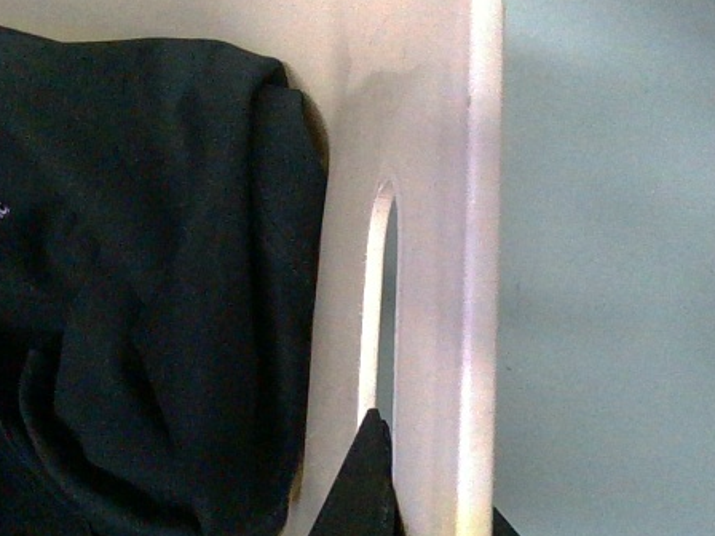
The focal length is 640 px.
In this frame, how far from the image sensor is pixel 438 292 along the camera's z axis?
7.5 cm

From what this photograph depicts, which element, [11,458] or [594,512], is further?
[594,512]

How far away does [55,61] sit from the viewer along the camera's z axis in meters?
0.207

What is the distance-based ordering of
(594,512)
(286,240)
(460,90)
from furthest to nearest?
(594,512), (286,240), (460,90)

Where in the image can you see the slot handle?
(382, 295)

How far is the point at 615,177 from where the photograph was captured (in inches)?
16.21

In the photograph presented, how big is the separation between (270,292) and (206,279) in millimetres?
20

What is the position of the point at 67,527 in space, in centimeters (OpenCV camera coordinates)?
(-10.2, 9.2, 21.5)

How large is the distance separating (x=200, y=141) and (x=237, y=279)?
4.7 centimetres

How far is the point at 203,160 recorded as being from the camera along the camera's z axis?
19.8 cm

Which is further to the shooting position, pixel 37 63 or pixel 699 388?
pixel 699 388

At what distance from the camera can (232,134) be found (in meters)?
0.195

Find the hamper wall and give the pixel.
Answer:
[426,86]

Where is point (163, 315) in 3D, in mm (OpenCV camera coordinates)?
(-60, 15, 193)

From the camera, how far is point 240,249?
0.631 ft

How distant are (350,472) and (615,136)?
1.285ft

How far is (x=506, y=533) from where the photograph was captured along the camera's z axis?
7.0 centimetres

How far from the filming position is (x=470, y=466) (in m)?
0.064

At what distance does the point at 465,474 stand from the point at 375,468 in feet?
0.062
